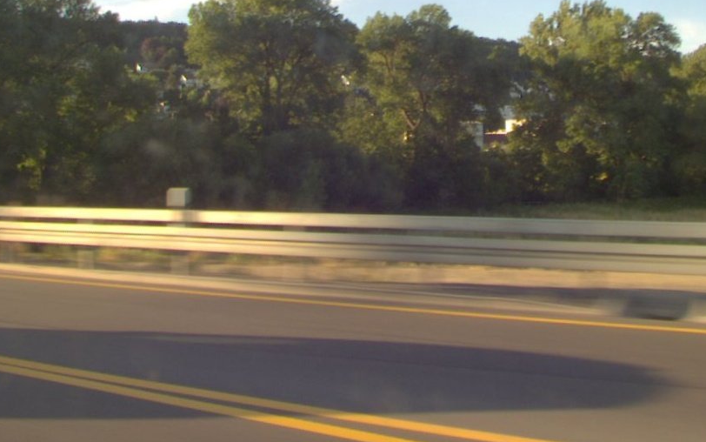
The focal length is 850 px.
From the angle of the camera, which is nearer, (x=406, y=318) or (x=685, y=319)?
(x=406, y=318)

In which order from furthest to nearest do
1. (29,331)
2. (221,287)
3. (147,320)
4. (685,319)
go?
(221,287) → (685,319) → (147,320) → (29,331)

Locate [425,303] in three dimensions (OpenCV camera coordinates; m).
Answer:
(0.83, 0.89, 9.85)

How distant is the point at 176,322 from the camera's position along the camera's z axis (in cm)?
870

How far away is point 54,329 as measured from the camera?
8326mm

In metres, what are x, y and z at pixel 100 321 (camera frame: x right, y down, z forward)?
(-2.57, 0.97, 8.79)

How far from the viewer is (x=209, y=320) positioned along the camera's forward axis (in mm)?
8757

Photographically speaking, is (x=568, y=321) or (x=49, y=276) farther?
(x=49, y=276)

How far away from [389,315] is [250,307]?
1599 mm

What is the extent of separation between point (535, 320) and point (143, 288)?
5210 mm

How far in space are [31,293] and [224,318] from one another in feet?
11.0

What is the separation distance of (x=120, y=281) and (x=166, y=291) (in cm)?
137

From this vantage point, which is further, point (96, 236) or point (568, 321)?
point (96, 236)

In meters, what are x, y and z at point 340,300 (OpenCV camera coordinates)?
(-0.15, 0.89, 10.10)

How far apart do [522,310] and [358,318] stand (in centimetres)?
182

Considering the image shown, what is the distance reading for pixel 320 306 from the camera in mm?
9773

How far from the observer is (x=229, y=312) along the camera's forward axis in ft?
30.5

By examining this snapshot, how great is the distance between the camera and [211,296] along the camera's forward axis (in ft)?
34.6

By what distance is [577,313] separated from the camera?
9141 mm

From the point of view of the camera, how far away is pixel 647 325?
8.61 meters

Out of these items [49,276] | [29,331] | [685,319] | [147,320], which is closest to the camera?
[29,331]

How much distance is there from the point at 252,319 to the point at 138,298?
215cm

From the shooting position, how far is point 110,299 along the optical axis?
10.2m
